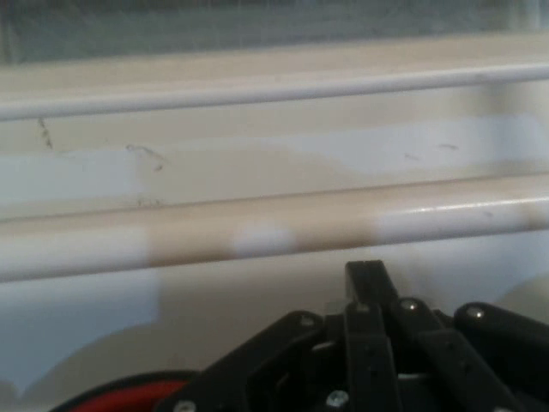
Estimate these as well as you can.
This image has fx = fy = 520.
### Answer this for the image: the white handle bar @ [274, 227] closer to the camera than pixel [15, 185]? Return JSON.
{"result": true}

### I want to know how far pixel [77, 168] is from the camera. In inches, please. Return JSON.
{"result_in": 12.3}

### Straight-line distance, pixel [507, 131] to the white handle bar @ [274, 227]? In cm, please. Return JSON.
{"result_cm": 22.9}

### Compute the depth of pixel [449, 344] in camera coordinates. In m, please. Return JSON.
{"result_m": 0.113}

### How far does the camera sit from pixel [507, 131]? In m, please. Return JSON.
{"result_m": 0.326}

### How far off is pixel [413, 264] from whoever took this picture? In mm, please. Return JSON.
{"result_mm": 279}

